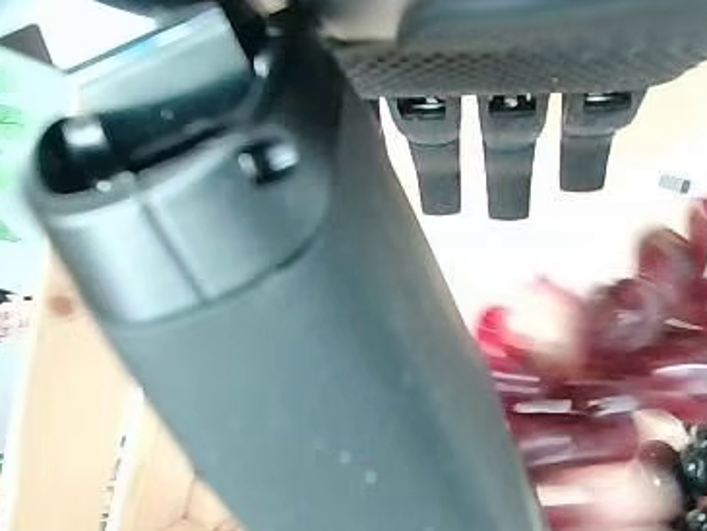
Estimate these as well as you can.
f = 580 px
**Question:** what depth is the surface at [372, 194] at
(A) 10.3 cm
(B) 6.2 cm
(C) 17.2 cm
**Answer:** (B) 6.2 cm

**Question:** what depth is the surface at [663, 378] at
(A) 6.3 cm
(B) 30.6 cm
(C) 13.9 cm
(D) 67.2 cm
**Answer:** (C) 13.9 cm

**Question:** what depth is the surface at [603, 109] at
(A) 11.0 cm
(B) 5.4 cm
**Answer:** (A) 11.0 cm

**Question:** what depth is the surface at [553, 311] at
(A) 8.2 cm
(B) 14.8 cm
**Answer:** (B) 14.8 cm

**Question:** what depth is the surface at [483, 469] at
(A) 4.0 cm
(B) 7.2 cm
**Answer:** (B) 7.2 cm

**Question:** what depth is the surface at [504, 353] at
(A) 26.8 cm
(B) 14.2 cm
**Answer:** (B) 14.2 cm

